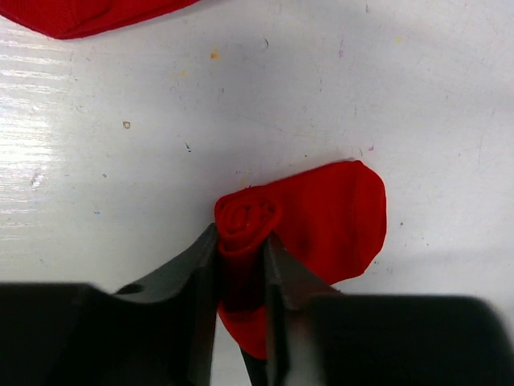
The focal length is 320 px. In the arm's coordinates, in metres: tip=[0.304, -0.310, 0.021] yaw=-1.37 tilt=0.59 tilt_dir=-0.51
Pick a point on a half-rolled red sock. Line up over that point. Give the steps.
Half-rolled red sock: at (341, 209)
Spot straight below the gripper: (243, 232)
Gap right in the image: about 0.056 m
Gap up in the image: about 0.002 m
Image right, in the arm's axes = (cos(yaw), sin(yaw)) = (cos(-1.37), sin(-1.37)) = (0.199, -0.980)
Image up, in the arm's axes = (-sin(yaw), cos(yaw)) = (0.980, 0.199)
Move = gap right * image right + gap up * image up = 0.056 * (0.199, -0.980) + 0.002 * (0.980, 0.199) = (0.013, -0.054) m
New position = tip + move = (0.304, -0.310) + (0.013, -0.054) = (0.317, -0.364) m
Length of the move = sqrt(0.013^2 + (-0.054)^2) = 0.056 m
Lined up before moving (within 0.02 m)? 0.056 >= 0.02, so no
